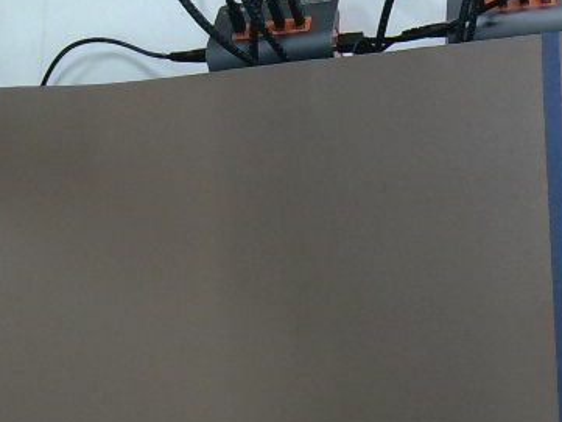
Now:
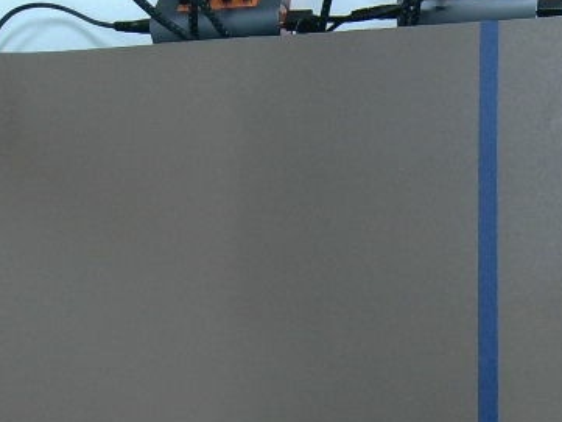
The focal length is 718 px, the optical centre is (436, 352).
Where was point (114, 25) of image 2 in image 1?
[169, 56]
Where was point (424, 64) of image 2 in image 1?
[487, 77]
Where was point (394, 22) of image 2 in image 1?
[444, 40]
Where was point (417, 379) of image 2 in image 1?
[496, 383]
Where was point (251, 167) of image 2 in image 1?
[321, 183]
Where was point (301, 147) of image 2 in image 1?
[370, 162]
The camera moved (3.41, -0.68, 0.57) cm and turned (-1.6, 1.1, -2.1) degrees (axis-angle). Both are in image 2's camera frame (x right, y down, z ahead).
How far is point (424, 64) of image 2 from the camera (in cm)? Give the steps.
In image 1: (487, 77)
Lens distortion: small
Corrected for the turn = (487, 77) rotated by (1.6, -1.1, 2.1) degrees = (484, 56)
Disparity in x = 484 - 424 = 60 px
Pixels from centre = 484 - 436 = 48 px
Depth = (focal length * move right - pixels from centre * move ahead) / disparity = (718 * 3.41 - 48 * 0.57) / 60 = (2448.38 - 27.36) / 60 = 2421.02 / 60 = 40.4 cm
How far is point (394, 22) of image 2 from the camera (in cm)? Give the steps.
In image 1: (444, 40)
Lens distortion: small
Corrected for the turn = (444, 40) rotated by (1.6, -1.1, 2.1) degrees = (442, 16)
Disparity in x = 442 - 394 = 48 px
Pixels from centre = 442 - 436 = 6 px
Depth = (focal length * move right - pixels from centre * move ahead) / disparity = (718 * 3.41 - 6 * 0.57) / 48 = (2448.38 - 3.42) / 48 = 2444.96 / 48 = 50.9 cm
